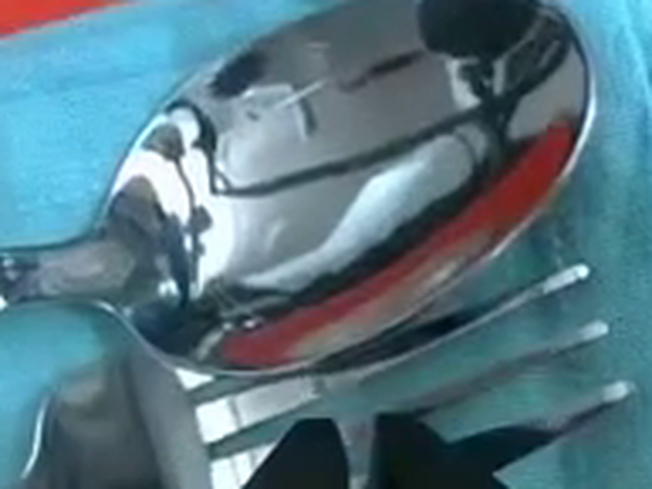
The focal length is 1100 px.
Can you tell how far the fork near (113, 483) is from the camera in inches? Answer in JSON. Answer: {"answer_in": 4.6}
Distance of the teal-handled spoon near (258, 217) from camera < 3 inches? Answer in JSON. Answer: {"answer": false}
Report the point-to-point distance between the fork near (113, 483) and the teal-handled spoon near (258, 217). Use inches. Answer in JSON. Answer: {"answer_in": 1.3}
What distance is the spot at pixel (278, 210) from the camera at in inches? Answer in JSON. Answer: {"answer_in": 4.6}
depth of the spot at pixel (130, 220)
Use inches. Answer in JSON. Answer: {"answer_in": 4.8}
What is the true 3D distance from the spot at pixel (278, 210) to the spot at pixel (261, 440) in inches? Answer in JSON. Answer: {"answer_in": 1.0}
